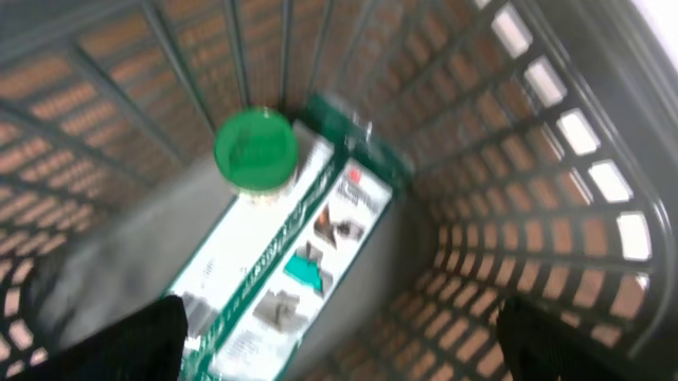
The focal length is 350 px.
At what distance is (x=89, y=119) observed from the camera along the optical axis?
179mm

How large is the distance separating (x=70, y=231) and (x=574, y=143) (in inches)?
14.92

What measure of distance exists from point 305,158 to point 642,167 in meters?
0.266

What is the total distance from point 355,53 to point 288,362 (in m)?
0.294

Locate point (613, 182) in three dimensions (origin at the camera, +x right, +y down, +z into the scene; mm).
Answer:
(158, -5, 197)

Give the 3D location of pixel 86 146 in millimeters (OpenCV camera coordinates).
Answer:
(-149, -26, 199)

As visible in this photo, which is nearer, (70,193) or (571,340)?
(571,340)

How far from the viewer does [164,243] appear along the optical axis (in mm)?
326

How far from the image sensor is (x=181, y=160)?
0.304m

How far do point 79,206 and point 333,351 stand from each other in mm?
252

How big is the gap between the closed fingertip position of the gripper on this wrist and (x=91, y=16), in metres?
0.142

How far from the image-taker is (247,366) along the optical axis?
32.1 cm

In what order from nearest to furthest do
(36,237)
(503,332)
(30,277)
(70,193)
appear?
(503,332) < (70,193) < (36,237) < (30,277)

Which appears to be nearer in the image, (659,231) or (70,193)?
(659,231)

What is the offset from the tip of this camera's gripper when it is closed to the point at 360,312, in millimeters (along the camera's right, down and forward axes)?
(21, 92, 258)

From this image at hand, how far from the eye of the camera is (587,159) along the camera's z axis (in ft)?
0.666

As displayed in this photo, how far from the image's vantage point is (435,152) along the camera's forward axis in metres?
0.313

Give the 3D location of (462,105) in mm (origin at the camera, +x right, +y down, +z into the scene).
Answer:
(90, -64, 255)

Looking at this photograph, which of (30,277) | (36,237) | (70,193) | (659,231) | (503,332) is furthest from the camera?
(30,277)

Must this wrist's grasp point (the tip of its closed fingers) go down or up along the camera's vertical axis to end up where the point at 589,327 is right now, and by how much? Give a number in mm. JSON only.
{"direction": "down", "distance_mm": 47}

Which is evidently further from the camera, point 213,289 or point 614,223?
point 213,289

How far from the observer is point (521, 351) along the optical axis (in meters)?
0.083

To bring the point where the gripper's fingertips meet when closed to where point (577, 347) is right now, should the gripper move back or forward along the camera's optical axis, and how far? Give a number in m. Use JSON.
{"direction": "back", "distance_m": 0.031}

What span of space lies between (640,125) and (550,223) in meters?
0.094

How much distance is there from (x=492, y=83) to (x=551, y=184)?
80 millimetres

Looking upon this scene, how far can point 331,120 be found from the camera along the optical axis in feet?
1.214

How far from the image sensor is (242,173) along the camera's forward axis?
0.268 meters
